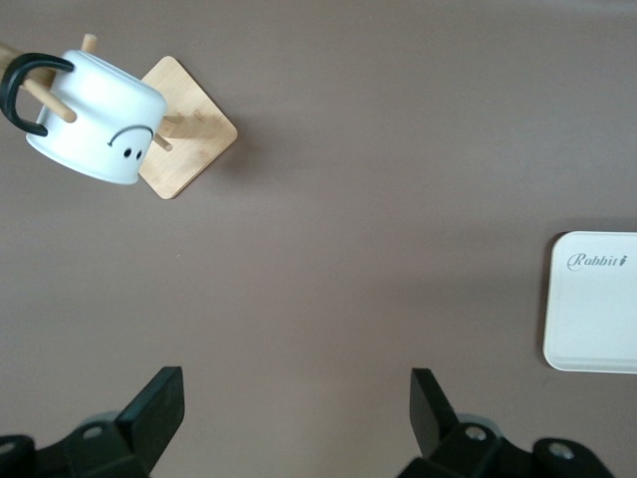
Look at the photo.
The black handle on the left side of the tool? True or false? True.
The cup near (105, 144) on the left side of the tool? True or false? True.
How far must the end effector move forward until its tips are level with the cup, in cm? Number only. 17.1
